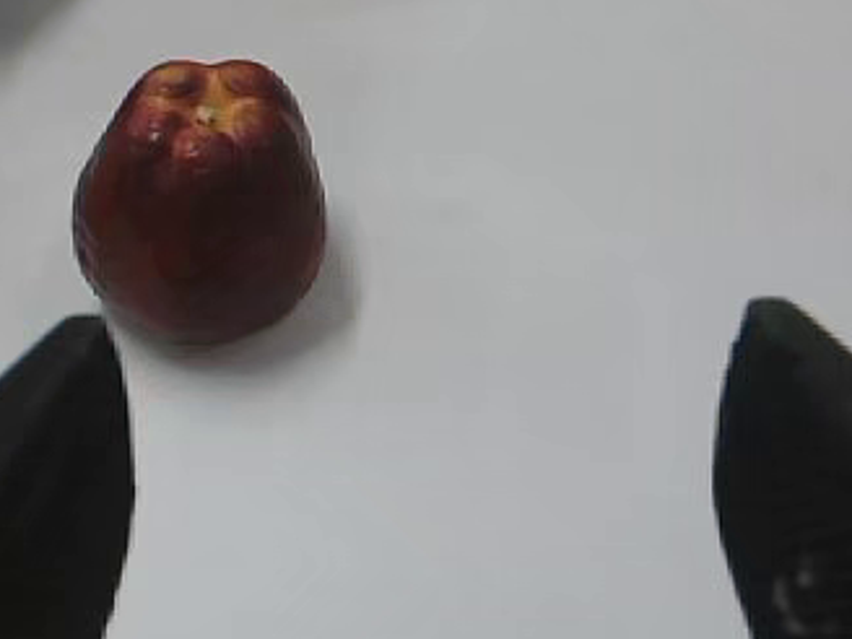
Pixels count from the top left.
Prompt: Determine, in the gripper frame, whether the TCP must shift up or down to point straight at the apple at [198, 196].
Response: down

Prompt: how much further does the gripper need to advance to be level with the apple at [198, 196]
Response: ~20 cm

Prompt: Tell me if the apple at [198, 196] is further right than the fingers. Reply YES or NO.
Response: NO

